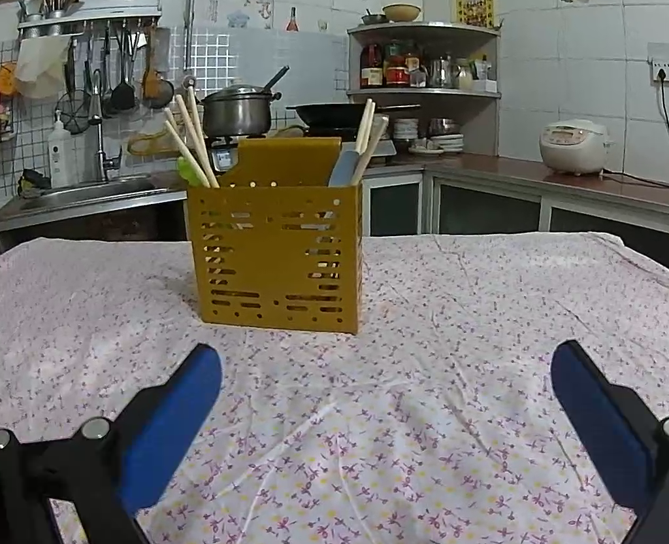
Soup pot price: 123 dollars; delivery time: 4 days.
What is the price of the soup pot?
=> The soup pot costs 123 dollars.
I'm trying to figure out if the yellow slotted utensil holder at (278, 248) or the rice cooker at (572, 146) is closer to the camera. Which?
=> the yellow slotted utensil holder
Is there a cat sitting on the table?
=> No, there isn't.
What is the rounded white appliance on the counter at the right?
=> A rice cooker
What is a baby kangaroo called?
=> A joey
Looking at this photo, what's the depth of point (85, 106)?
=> about 1.227 metres
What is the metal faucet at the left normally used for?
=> It is used to supply running water at the sink.
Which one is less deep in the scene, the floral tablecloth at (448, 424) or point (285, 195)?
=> the floral tablecloth at (448, 424)
